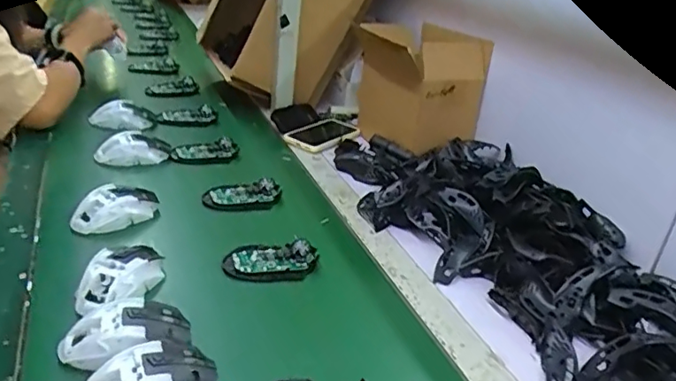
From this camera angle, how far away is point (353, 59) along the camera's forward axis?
1.230m

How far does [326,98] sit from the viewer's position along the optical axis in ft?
4.052

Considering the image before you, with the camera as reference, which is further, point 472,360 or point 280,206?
point 280,206

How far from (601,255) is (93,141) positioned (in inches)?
30.60

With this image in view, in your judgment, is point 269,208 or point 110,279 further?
point 269,208

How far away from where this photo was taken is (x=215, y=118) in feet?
3.736

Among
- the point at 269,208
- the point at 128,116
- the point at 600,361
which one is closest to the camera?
the point at 600,361

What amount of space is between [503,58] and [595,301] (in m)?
0.466

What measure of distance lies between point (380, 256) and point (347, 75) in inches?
24.04

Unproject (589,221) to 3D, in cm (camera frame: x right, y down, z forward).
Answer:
(34.1, 4.3, 74.4)

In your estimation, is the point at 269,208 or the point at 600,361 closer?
the point at 600,361

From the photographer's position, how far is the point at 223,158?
3.166 feet

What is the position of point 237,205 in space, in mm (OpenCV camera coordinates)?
(-151, 22, 828)

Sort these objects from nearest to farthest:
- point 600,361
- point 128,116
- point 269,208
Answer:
1. point 600,361
2. point 269,208
3. point 128,116

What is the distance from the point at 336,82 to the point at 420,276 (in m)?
0.644

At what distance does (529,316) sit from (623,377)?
114mm

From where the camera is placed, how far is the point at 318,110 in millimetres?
1237

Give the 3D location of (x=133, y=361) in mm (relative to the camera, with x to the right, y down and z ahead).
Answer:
(-181, 150, 485)

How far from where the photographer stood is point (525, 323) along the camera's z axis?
632 mm

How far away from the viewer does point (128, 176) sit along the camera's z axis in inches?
33.68

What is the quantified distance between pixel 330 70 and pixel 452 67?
0.361m

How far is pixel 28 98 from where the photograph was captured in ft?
3.542

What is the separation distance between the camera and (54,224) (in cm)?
72.2
